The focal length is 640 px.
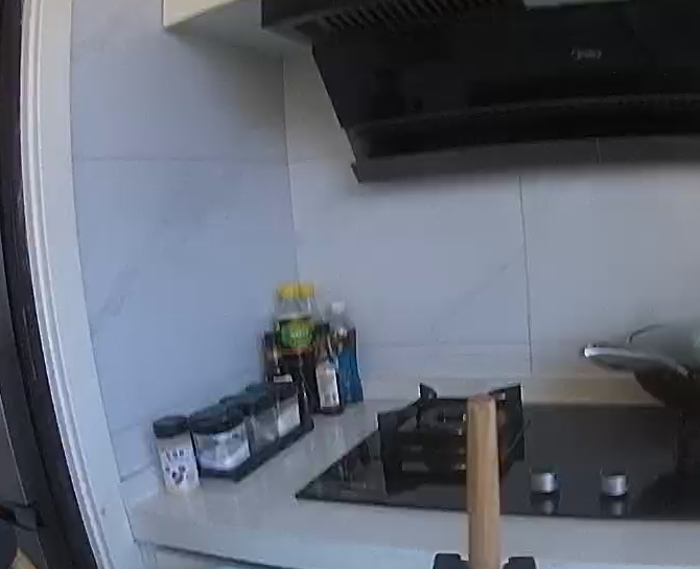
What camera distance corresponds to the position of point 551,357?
1.141 metres

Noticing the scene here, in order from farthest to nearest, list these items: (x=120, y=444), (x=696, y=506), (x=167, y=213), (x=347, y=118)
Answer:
(x=347, y=118) → (x=167, y=213) → (x=120, y=444) → (x=696, y=506)

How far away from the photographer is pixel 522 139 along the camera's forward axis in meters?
1.034

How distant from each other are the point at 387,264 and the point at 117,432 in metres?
0.619

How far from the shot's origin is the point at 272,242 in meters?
1.278

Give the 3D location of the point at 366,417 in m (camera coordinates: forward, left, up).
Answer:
(1.178, -0.028, -0.246)

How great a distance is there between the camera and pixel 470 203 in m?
1.181

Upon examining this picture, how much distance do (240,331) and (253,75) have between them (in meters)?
0.498

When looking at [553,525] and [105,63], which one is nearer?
[553,525]

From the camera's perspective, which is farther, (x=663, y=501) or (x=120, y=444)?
(x=120, y=444)

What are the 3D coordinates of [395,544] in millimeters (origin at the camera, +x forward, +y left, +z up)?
(674, -45, -288)

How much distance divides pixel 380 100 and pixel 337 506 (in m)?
0.658

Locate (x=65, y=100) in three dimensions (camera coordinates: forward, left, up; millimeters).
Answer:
(812, 402, 265)

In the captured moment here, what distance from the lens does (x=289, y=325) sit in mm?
1205

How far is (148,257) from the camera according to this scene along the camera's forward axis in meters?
0.970

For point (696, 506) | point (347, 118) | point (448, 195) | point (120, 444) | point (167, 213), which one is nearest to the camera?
point (696, 506)

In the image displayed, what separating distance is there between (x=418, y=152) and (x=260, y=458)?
0.582 meters

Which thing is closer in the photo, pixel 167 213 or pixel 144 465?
pixel 144 465

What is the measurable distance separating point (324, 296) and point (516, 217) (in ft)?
1.404

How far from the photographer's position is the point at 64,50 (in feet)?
2.639

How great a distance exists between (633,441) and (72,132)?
0.932 meters

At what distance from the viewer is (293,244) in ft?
4.387

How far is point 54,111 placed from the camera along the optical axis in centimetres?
79.6
